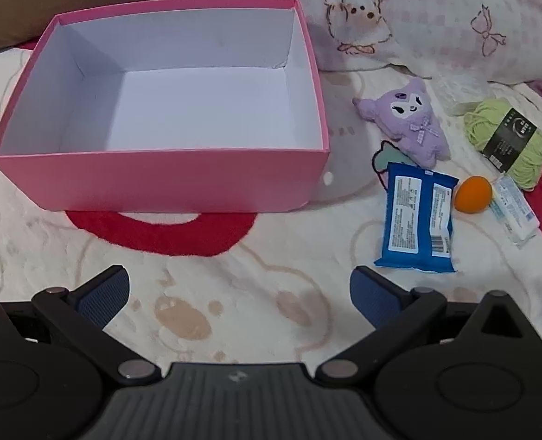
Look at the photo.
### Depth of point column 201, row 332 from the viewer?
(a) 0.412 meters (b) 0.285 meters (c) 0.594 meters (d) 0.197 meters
b

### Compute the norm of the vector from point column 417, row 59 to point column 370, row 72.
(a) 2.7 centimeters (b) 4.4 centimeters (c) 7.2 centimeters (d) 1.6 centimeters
c

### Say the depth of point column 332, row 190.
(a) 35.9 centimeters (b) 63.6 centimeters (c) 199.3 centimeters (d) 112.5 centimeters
a

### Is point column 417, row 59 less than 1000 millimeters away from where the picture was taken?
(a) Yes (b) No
a

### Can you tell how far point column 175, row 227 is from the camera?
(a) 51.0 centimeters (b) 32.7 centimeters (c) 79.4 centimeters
b

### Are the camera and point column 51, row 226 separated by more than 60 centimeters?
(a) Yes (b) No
b

